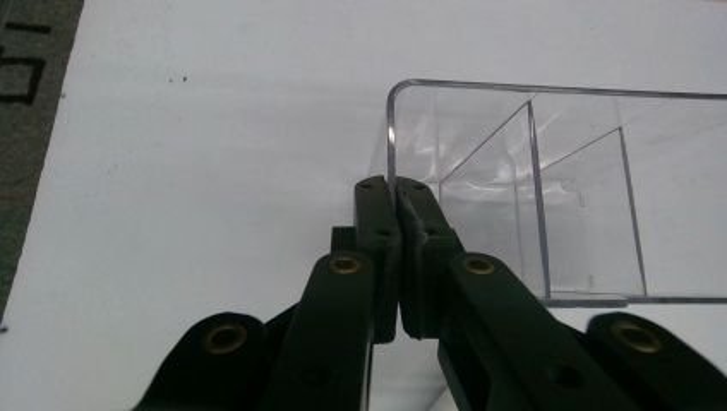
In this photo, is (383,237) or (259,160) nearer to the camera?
(383,237)

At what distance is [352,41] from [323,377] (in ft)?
0.73

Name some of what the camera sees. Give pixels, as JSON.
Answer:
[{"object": "clear box", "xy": [551, 196]}]

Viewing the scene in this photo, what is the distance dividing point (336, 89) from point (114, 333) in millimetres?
175

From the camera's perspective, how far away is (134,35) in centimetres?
21.8

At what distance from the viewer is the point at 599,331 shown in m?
0.06

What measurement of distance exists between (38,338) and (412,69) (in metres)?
0.24

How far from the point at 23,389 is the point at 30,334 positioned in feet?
0.08

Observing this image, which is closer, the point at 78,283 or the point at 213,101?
the point at 78,283

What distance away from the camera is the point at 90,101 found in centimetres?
20.5

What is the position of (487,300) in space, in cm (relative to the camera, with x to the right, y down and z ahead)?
(2.2, 1.7, 6.6)

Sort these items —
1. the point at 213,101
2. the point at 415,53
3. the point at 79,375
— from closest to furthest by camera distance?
the point at 79,375 → the point at 213,101 → the point at 415,53

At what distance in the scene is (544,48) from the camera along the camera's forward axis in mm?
250

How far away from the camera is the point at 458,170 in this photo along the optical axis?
20.4 cm

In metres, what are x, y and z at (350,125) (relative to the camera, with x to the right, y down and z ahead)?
(-0.008, -0.048, 0.221)

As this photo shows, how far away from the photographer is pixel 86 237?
0.19 m

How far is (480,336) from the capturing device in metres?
0.06

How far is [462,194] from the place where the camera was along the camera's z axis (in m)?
0.21
